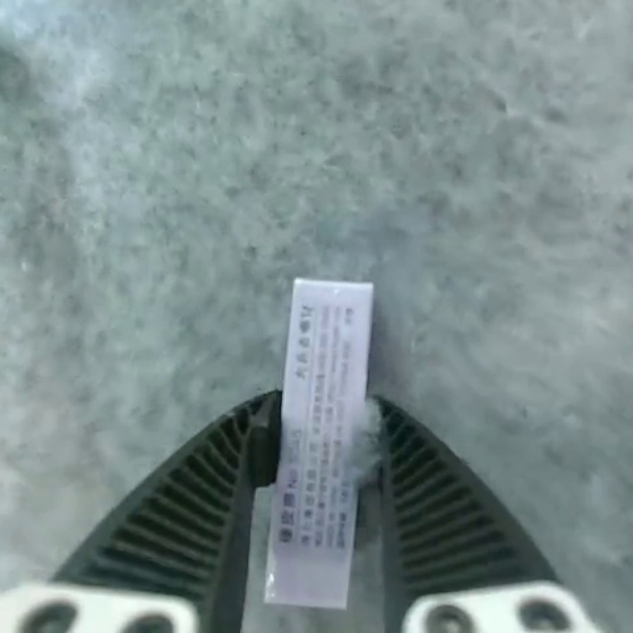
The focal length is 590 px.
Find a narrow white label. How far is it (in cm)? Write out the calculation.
Location: (321, 442)
Opposite edges: (306, 606), (336, 282)
Span in the image = sqrt((336 - 306)^2 + (606 - 282)^2) = 325 px
Actual span: about 7.1 cm
Depth = focal length * actual span / span in the image = 590 * 7.1 / 325 = 12.9 cm
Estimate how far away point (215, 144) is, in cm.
15.5
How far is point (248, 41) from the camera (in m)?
0.156
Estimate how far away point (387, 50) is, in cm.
14.7
